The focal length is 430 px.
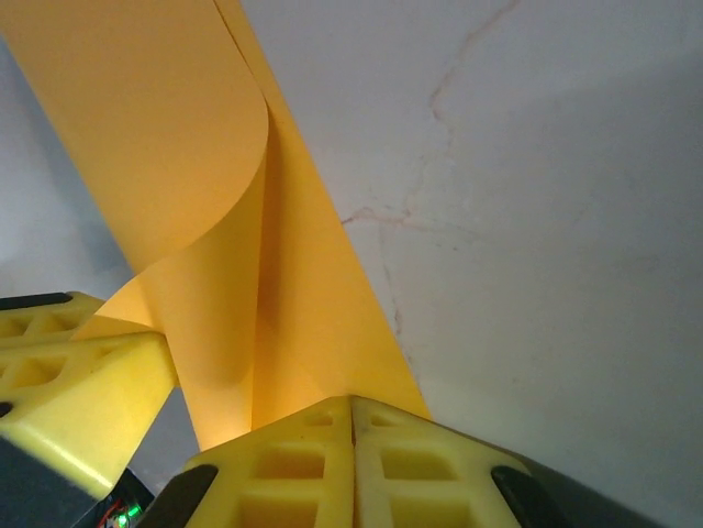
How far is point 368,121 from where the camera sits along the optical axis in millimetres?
61

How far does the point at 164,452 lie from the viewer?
9.71 inches

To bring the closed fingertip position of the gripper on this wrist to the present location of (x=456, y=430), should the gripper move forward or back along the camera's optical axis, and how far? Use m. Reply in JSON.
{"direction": "back", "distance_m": 0.020}

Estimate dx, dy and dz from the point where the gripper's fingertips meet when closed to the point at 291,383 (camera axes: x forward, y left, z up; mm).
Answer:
(10, 15, 5)

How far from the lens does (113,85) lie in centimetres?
10.3

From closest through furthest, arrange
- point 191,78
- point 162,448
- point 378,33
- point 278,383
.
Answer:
point 378,33 < point 191,78 < point 278,383 < point 162,448

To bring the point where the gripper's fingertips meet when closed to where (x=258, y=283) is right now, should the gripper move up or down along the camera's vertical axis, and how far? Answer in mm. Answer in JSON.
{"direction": "up", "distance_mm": 29}

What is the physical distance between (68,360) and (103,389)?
0.039 feet

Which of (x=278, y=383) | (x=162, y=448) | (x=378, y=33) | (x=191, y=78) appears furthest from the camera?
(x=162, y=448)

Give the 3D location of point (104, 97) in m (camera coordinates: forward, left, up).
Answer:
(0.109, 0.062, 0.042)

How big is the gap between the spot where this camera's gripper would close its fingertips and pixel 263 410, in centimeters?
3.8

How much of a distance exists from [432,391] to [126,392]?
8.2 cm

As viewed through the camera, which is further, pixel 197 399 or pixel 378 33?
pixel 197 399

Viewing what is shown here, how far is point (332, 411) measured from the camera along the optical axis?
0.082 m

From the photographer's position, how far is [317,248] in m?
0.077

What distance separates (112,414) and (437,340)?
0.291 feet

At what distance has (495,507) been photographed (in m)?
0.055

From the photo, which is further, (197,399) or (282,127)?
(197,399)

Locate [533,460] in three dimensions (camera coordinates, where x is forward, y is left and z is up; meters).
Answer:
(0.065, -0.028, -0.030)

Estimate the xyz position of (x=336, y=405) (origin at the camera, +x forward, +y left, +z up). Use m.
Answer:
(0.085, 0.003, -0.028)

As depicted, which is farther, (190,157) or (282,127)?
(190,157)

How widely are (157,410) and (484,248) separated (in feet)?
0.342

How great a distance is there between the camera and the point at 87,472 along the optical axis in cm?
10.6

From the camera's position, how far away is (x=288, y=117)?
0.069 m

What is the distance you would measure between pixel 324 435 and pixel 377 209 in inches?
1.53

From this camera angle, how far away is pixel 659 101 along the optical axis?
0.039 meters

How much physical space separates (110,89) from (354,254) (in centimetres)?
8.0
